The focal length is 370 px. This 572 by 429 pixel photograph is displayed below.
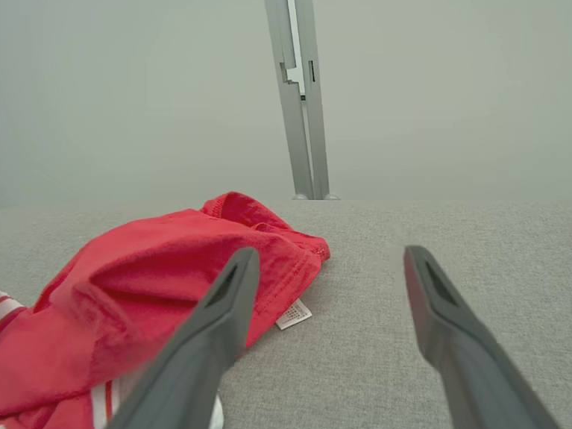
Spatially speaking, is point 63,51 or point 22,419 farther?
point 63,51

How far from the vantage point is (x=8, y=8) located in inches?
30.64

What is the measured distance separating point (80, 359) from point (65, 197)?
906mm

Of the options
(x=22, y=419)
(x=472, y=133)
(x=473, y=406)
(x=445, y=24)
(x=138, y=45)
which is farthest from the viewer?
(x=138, y=45)

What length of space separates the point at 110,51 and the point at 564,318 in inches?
33.41

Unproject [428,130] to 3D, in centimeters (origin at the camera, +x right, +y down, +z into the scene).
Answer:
(25.9, -15.3, 65.4)

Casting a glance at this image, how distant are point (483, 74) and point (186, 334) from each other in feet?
2.193

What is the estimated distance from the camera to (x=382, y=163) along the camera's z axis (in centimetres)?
70.8

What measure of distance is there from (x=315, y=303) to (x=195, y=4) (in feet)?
2.021

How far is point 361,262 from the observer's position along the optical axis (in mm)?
319

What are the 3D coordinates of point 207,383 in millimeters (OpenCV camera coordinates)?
(-15, 33, 73)

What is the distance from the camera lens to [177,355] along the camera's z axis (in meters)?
0.073

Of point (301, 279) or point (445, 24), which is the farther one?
point (445, 24)

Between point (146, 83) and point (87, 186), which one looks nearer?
point (146, 83)

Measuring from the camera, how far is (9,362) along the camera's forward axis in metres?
0.230

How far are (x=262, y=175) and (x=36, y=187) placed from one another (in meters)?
0.629

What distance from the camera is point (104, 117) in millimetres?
840

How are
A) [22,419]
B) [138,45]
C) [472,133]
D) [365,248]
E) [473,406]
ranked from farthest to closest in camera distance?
[138,45]
[472,133]
[365,248]
[22,419]
[473,406]

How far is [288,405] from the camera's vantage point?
212mm

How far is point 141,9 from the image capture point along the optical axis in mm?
703

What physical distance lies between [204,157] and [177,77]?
0.163 m

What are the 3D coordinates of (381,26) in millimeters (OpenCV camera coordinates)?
(157, -308, 601)

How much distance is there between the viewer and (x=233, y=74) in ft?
2.334
